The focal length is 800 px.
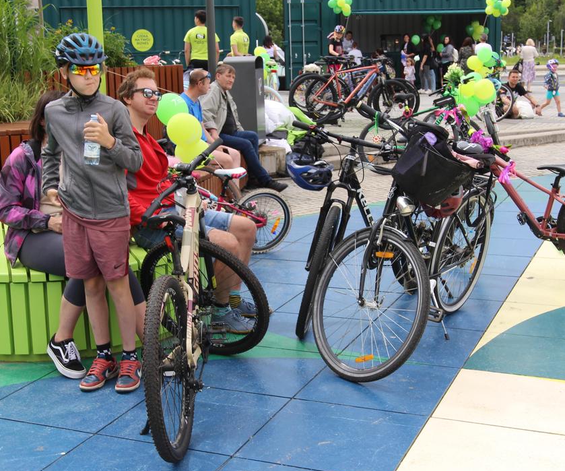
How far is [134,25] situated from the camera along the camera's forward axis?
69.8 ft

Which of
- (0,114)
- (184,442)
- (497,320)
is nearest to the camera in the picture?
(184,442)

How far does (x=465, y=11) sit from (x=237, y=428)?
1011 inches

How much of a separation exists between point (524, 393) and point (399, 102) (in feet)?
12.0

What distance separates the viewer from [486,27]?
27.5 meters

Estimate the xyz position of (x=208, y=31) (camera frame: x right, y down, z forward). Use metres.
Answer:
(-0.80, -2.21, 8.71)

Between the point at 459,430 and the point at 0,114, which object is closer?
the point at 459,430

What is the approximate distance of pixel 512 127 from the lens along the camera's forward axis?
51.6 ft

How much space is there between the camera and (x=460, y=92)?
8332 millimetres

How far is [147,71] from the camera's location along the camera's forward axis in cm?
462

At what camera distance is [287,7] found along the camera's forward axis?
25400 mm

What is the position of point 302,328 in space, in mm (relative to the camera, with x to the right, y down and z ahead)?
(121, 576, 4962)

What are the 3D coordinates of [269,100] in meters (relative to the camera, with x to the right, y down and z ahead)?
(-0.20, -1.99, 11.85)

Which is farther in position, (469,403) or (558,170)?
(558,170)

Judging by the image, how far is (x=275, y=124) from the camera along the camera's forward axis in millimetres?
11321

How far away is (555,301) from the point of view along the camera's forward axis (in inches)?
225

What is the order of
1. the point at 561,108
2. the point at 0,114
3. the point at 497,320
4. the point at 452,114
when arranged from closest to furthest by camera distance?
1. the point at 497,320
2. the point at 0,114
3. the point at 452,114
4. the point at 561,108

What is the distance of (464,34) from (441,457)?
92.3 feet

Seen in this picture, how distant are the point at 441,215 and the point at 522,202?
840 millimetres

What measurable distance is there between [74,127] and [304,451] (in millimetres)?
1912

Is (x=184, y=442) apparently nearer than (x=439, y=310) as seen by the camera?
Yes

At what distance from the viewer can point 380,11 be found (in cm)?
2680

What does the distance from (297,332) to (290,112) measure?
720 centimetres
